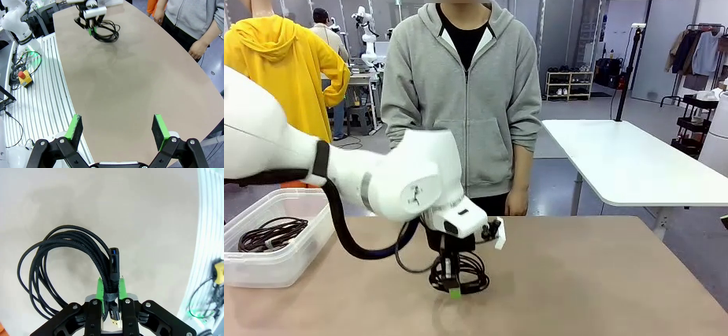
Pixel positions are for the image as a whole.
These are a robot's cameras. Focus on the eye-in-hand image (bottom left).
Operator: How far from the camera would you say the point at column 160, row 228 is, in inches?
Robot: 8.3 inches
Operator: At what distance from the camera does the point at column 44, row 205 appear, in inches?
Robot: 7.4 inches
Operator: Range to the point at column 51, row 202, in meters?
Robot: 0.189 meters
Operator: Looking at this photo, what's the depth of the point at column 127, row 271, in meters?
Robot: 0.234 meters
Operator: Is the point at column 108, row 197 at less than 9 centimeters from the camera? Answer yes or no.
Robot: no
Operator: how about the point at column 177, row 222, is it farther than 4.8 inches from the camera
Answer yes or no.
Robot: yes
